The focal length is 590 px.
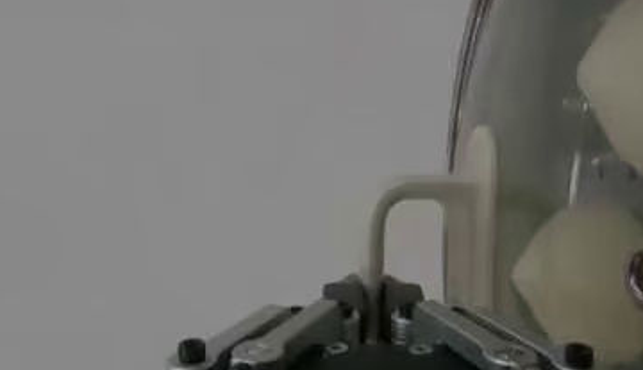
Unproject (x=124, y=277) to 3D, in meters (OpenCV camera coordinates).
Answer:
(-0.184, 0.086, 0.560)

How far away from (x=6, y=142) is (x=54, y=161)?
0.163ft

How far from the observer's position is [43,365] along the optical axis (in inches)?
22.05

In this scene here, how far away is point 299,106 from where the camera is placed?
566mm

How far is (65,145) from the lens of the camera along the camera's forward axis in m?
0.560

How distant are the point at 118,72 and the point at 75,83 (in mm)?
42

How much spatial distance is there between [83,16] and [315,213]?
0.955 ft

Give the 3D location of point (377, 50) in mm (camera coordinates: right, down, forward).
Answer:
(56, -132, 570)

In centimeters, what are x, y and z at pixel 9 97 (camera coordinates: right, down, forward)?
(-29.6, -8.4, 55.9)

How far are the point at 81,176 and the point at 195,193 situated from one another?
109mm

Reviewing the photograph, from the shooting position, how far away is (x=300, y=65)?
56.6 cm

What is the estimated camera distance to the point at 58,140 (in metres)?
0.560

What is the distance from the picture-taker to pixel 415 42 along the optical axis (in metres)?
0.572

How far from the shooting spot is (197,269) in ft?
1.843

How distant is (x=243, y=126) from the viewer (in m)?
0.564

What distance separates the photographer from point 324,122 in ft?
1.862

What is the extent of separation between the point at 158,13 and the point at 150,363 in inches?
12.98

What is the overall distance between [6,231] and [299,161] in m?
0.283
